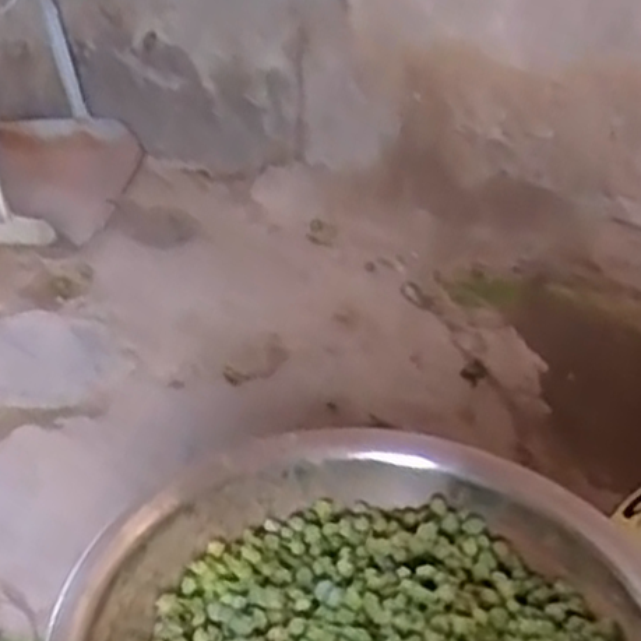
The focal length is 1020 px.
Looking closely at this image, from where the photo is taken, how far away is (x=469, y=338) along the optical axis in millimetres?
1255

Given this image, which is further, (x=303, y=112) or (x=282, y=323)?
(x=303, y=112)

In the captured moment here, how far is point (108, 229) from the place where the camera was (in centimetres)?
148.9

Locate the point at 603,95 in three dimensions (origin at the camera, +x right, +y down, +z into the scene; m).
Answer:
(0.340, -0.270, 1.222)

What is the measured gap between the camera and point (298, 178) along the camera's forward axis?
4.862 feet

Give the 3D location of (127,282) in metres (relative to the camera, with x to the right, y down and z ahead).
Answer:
(-0.264, -0.052, 1.380)

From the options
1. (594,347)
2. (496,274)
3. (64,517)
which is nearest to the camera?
(64,517)

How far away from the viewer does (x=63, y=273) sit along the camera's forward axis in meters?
1.417

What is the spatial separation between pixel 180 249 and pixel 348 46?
372mm

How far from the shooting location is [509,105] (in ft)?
4.240

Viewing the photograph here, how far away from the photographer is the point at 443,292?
1.317 metres

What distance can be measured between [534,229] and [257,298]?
368 millimetres

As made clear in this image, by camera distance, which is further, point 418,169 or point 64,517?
point 418,169

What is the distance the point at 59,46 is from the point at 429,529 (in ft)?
3.472

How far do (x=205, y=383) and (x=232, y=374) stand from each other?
0.109ft

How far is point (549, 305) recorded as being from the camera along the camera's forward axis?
1.284 meters

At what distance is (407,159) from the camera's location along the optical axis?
138.8cm

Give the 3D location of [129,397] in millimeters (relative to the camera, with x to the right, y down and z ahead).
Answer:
(-227, 91, 1204)

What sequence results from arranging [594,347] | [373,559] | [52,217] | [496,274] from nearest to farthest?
1. [373,559]
2. [594,347]
3. [496,274]
4. [52,217]

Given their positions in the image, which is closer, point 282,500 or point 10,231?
point 282,500

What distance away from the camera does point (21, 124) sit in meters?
1.615

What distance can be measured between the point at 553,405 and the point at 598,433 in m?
0.060

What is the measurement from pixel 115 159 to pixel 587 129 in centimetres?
76.0
